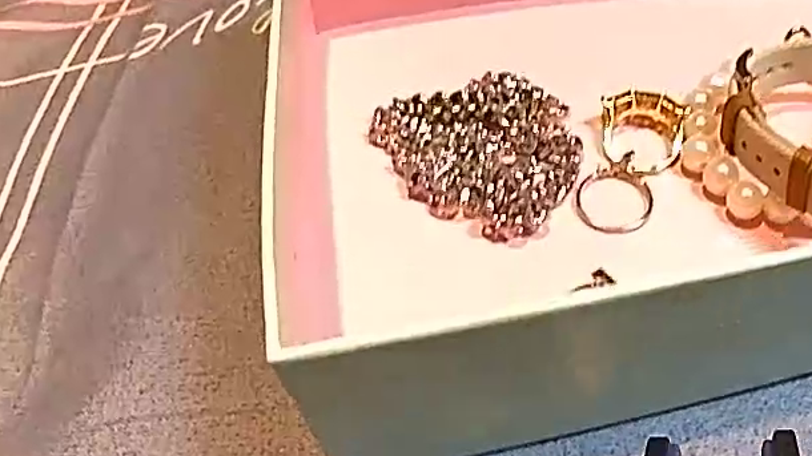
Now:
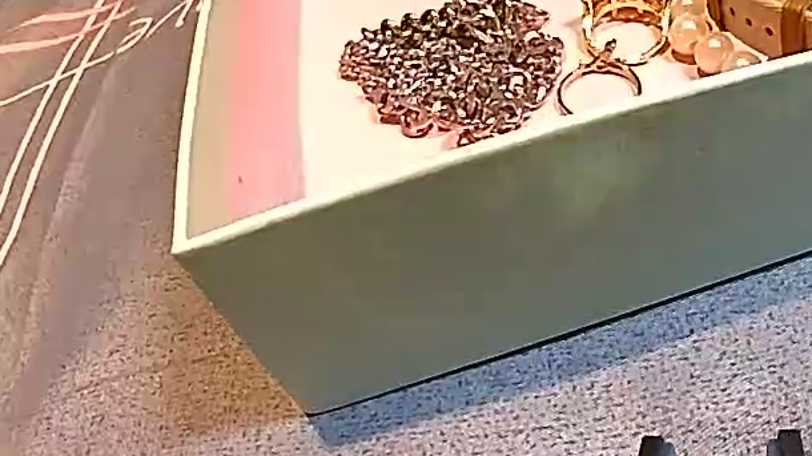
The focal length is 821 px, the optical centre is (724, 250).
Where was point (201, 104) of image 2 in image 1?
[274, 198]
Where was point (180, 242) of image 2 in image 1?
[275, 349]
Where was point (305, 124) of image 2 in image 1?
[334, 186]
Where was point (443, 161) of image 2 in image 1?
[520, 311]
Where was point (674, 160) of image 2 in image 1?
[703, 317]
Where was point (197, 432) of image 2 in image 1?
out of view
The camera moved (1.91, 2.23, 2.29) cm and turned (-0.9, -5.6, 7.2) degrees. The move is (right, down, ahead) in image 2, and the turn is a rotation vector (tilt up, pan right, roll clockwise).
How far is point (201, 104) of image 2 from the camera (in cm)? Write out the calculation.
Match in image 1: (274, 198)
Lens distortion: too large to triangulate
Estimated depth ≈ 11.5 cm
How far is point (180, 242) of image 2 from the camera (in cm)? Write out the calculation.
Match in image 1: (275, 349)
Lens distortion: too large to triangulate
Estimated depth ≈ 9.5 cm
